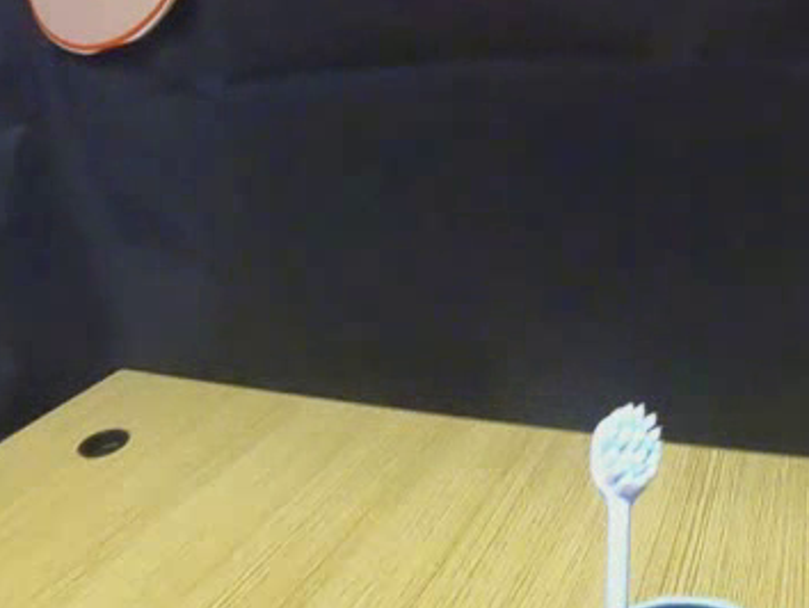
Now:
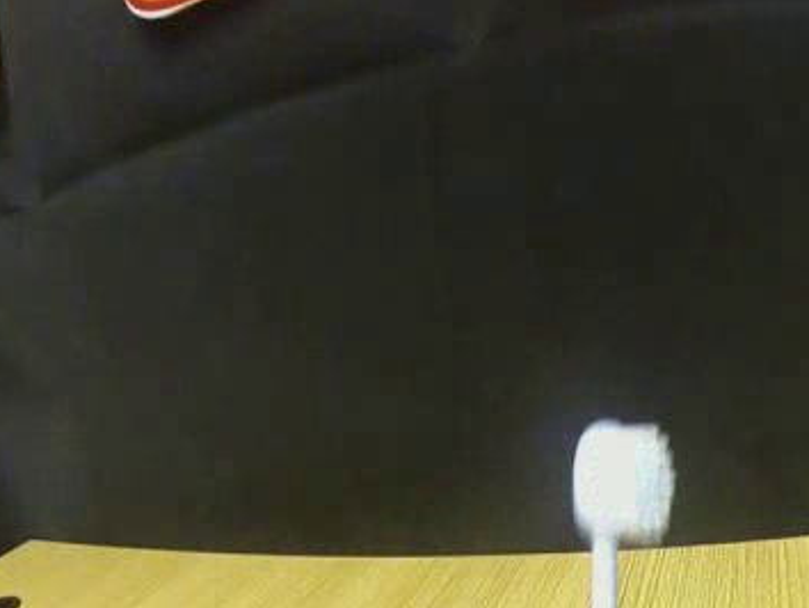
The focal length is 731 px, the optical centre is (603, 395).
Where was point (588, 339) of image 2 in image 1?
[692, 285]
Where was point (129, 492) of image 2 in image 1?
[255, 346]
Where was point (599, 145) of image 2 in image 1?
[762, 155]
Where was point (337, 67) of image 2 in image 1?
[554, 44]
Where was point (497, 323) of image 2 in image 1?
[642, 267]
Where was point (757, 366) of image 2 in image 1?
out of view
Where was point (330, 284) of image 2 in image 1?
[507, 212]
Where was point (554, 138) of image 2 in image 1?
[727, 142]
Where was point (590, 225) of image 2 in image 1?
[738, 211]
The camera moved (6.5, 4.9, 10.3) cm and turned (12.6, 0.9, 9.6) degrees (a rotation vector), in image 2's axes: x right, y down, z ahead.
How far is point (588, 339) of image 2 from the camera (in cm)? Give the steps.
In image 1: (692, 285)
Lens distortion: too large to triangulate
Depth ≈ 36.8 cm
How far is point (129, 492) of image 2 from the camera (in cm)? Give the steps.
In image 1: (255, 346)
Lens distortion: too large to triangulate
Depth ≈ 50.7 cm
